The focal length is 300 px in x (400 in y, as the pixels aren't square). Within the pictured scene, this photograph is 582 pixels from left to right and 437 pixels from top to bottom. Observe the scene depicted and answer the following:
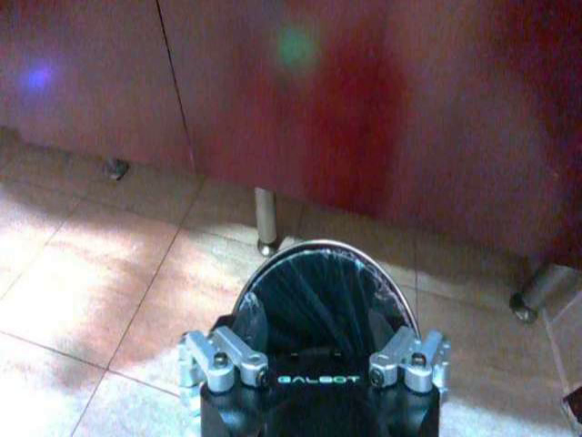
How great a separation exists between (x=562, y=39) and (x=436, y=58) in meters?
0.128

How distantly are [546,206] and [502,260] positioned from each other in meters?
0.335

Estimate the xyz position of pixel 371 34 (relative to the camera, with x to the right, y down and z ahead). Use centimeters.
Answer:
(10.0, -18.3, 38.0)

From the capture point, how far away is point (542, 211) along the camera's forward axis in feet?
1.467

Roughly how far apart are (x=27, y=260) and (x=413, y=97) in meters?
0.912

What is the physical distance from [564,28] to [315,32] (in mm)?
282

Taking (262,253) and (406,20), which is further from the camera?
(262,253)

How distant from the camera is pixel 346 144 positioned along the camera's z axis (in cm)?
47.3

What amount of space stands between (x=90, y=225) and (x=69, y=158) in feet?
0.865

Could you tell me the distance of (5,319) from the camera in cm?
65.1

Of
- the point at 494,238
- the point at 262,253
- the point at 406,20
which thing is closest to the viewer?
the point at 406,20

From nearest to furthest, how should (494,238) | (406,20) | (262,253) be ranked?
(406,20) → (494,238) → (262,253)

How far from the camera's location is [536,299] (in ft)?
2.050

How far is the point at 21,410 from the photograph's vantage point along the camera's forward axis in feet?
1.835

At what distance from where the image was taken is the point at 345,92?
429 mm

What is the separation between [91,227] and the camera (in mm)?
789

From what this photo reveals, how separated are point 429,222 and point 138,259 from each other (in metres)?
0.671

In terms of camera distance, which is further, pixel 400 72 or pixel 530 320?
pixel 530 320

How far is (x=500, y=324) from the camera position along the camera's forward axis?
65.2 cm

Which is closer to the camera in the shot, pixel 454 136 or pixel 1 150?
pixel 454 136

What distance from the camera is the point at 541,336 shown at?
640mm

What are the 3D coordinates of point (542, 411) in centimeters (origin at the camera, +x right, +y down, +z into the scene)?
(47.6, 27.0, 56.5)

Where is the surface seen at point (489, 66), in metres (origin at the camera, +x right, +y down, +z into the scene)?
(0.243, -0.147, 0.365)
